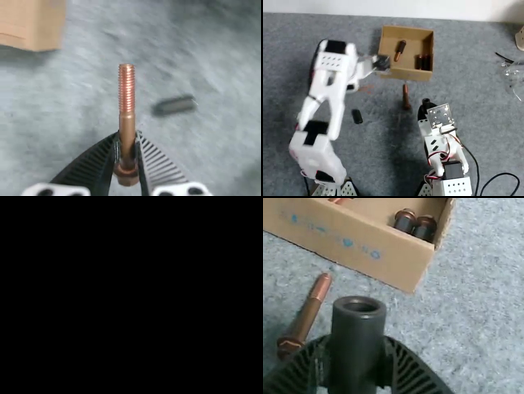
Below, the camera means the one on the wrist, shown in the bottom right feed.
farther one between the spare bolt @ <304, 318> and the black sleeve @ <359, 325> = spare bolt
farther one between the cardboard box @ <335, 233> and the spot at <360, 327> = cardboard box @ <335, 233>
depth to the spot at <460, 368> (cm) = 23
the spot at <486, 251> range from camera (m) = 0.32
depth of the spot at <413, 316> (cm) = 24
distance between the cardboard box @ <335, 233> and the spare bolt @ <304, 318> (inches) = 3
